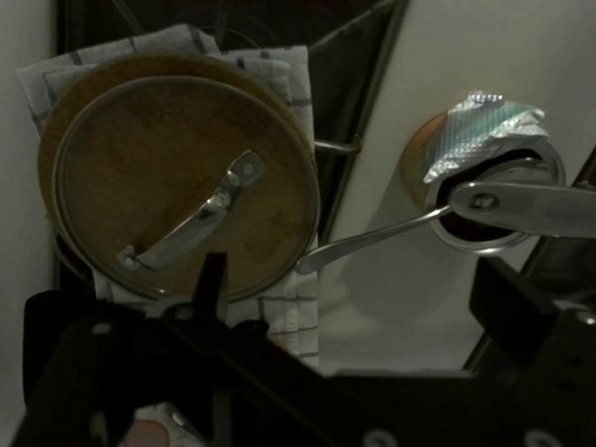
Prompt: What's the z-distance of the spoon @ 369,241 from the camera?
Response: Approx. 31.6 cm

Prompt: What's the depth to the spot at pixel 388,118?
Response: Approx. 33.3 cm

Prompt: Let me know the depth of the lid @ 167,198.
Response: Approx. 28.9 cm

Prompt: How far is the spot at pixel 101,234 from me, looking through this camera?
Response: Approx. 29.6 cm

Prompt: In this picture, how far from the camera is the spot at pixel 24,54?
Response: Approx. 28.6 cm

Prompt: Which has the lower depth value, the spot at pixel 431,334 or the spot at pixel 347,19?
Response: The spot at pixel 347,19

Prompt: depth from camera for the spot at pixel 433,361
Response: Approx. 44.8 cm

